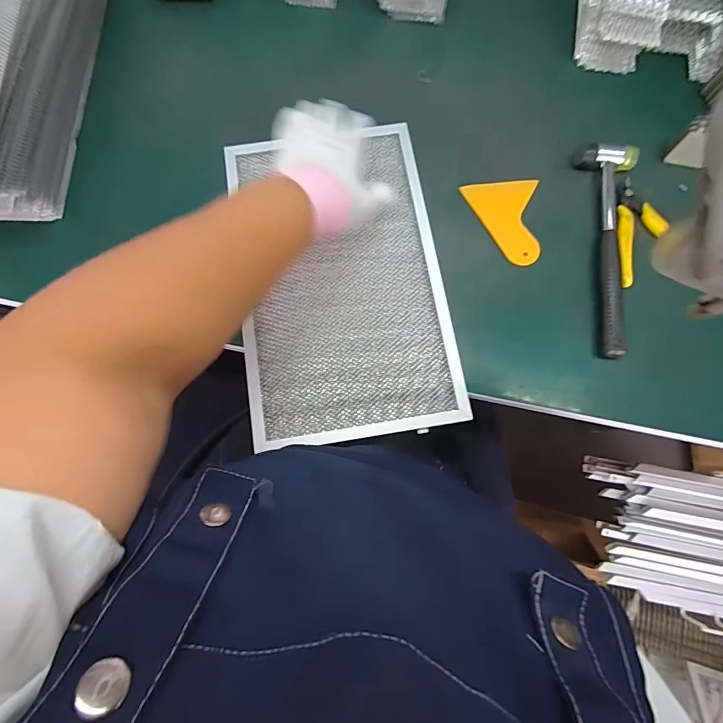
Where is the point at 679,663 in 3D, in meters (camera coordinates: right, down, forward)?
(0.467, 0.443, 0.598)

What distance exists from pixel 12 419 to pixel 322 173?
11.03 inches

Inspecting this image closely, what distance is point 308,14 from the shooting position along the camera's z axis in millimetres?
507

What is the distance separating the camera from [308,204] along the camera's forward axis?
1.020ft

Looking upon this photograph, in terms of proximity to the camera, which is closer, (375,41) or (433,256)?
(433,256)

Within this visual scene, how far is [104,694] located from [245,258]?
0.236 meters

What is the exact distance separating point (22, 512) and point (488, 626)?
0.187m

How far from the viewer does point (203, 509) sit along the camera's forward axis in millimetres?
194

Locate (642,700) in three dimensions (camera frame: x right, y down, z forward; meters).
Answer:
(0.125, 0.151, 0.181)

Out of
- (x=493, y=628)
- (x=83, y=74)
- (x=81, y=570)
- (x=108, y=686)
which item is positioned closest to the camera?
(x=108, y=686)

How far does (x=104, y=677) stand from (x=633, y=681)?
220mm

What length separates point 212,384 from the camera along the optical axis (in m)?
0.447

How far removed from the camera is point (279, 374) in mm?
396

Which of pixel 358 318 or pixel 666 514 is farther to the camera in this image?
pixel 666 514

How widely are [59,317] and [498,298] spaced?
36.8 cm

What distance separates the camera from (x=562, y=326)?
41.4cm

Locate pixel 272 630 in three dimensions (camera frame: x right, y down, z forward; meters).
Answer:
(-0.033, 0.101, 0.150)

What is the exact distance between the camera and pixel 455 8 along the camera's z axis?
1.632ft

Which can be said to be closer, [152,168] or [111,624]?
[111,624]

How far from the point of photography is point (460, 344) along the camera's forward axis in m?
0.397

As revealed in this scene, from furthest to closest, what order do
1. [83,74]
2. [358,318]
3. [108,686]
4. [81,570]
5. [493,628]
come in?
[83,74] > [358,318] > [493,628] > [81,570] > [108,686]

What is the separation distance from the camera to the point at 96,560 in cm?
14.7

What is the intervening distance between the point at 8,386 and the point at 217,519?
0.114m
